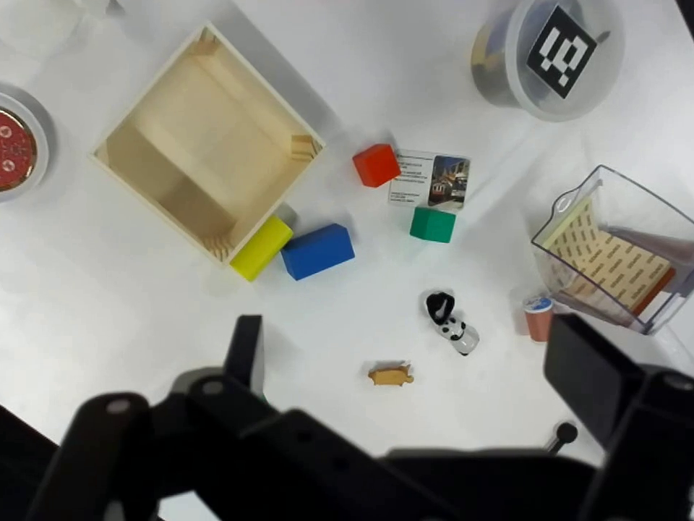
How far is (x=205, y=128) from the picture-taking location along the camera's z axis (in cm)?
44.2

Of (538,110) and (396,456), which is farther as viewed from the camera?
(538,110)

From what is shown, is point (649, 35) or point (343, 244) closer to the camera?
point (343, 244)

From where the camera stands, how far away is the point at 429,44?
0.499 metres

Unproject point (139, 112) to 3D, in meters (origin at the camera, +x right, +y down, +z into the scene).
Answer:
(-0.168, -0.120, 0.419)

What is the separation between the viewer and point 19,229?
41.0 cm

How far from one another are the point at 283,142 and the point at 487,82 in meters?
0.197

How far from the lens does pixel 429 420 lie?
59.8 cm

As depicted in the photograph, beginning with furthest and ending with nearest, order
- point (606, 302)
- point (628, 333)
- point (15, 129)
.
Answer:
1. point (606, 302)
2. point (628, 333)
3. point (15, 129)

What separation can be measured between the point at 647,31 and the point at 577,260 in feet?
0.815

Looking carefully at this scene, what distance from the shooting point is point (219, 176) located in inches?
17.93

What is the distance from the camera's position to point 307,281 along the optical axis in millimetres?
509

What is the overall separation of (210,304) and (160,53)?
0.218m

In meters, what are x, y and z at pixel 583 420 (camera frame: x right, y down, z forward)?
(0.062, 0.042, 0.144)

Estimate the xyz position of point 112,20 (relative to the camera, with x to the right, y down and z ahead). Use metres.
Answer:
(-0.184, -0.188, 0.403)

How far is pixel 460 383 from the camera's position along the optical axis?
60.0cm

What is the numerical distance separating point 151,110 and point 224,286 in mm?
165

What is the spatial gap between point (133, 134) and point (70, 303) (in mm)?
153

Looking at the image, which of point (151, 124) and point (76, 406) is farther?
point (76, 406)

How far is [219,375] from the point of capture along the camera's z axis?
0.383 ft

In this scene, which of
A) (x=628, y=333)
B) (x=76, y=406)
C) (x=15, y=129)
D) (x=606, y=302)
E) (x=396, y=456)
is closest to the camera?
(x=396, y=456)

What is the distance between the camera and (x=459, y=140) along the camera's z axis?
0.533m

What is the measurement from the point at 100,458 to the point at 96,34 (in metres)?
0.406
